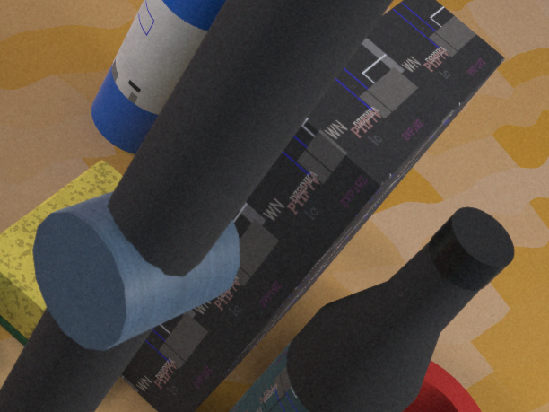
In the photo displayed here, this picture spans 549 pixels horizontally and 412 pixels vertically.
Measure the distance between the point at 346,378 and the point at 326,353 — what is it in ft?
0.046

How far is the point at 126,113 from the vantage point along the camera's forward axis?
686mm

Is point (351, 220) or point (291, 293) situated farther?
point (291, 293)

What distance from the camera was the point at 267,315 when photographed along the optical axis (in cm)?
51.5

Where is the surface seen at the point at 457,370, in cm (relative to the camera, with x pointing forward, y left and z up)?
(72.4, -12.2, -11.0)

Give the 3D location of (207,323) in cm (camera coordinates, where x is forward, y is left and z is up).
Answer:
(53.9, 3.4, -5.9)

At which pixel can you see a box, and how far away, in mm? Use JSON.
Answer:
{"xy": [320, 194], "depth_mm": 465}

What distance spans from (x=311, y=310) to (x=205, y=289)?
1.014 feet

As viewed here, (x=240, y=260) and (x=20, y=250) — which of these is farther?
(x=20, y=250)

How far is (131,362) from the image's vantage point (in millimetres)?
584

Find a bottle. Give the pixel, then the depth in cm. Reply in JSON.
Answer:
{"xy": [379, 335], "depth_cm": 46.4}

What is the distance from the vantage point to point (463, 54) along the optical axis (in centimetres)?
54.2

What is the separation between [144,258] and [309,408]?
0.517ft

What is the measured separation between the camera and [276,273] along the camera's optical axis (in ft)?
1.637

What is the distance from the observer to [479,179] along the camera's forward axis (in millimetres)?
874

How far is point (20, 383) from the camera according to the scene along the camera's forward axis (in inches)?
17.32

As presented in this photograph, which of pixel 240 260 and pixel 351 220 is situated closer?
pixel 351 220

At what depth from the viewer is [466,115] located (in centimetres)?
92.4

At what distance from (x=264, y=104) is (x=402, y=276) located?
16.6 cm
